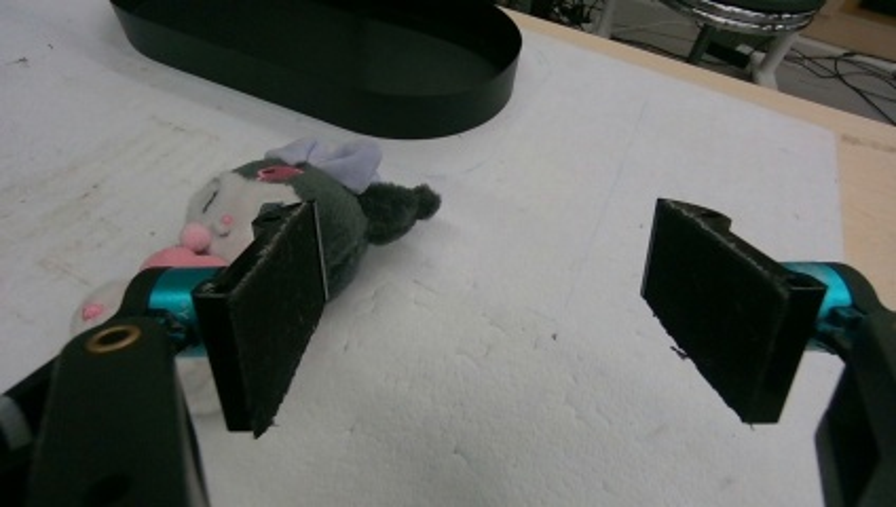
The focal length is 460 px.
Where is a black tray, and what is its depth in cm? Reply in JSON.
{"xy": [396, 68], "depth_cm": 31.9}
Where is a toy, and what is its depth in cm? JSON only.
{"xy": [370, 210], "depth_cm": 18.4}
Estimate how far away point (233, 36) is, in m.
0.329
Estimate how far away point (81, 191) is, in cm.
22.5
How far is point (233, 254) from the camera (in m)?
0.154
